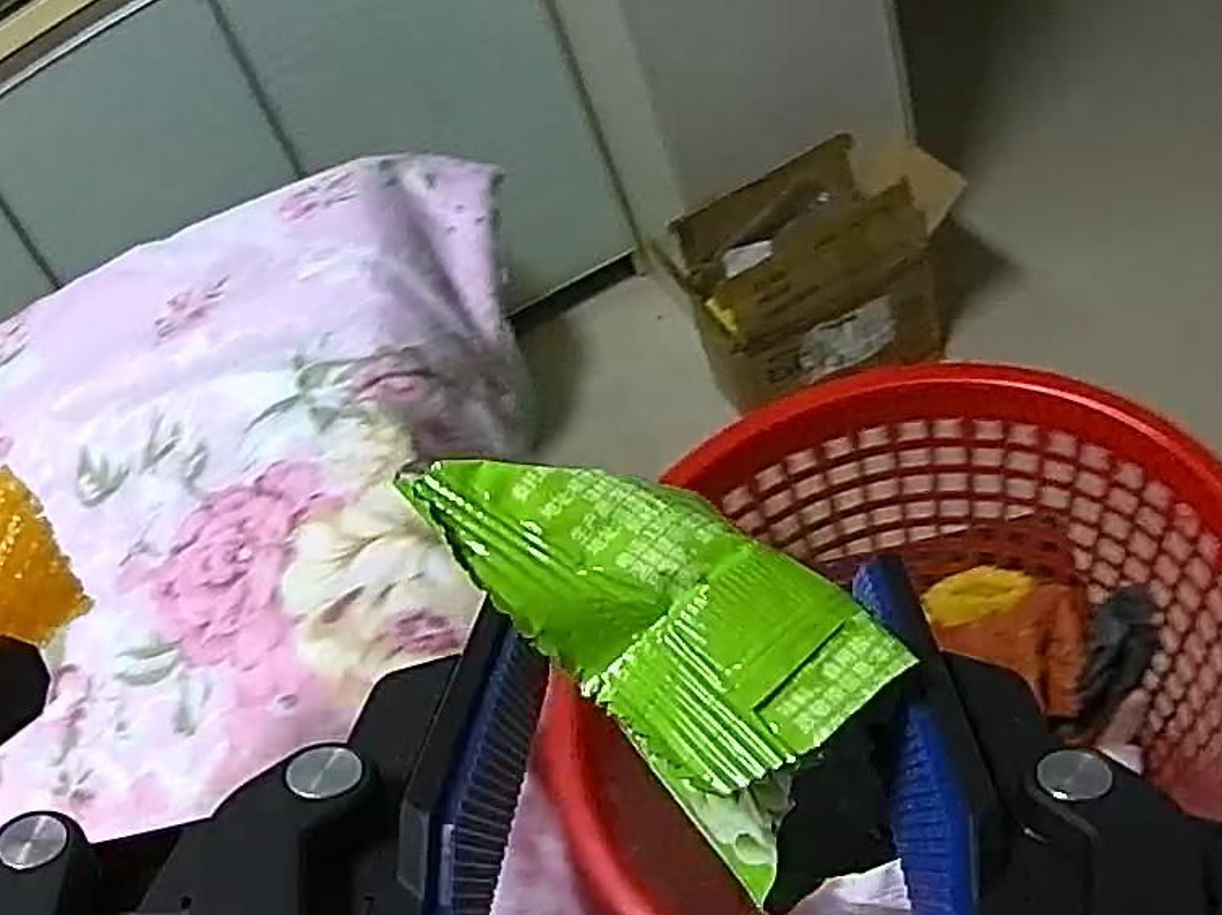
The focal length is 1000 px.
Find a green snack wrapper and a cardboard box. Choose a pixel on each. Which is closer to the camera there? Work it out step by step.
Green snack wrapper: pixel (723, 653), depth ≈ 9.2 cm
Cardboard box: pixel (804, 272), depth ≈ 106.8 cm
Comparison: 9.2 < 106.8
Closer to the camera: green snack wrapper
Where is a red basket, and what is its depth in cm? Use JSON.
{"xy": [939, 462], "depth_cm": 32.6}
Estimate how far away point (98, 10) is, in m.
0.955
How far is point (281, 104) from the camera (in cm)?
111.8
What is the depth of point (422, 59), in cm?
117.4
